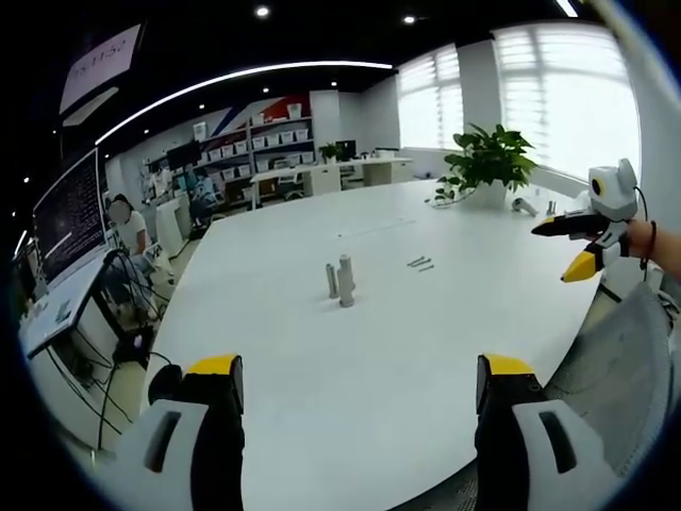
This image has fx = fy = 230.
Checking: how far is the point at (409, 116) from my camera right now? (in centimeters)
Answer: 348.6
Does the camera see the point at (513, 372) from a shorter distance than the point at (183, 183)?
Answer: Yes.
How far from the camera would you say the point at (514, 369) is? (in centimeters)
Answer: 7.3
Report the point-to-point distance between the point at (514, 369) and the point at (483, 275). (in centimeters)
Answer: 38.8
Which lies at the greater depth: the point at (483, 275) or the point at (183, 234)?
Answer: point at (183, 234)
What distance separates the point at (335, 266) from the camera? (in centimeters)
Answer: 48.9
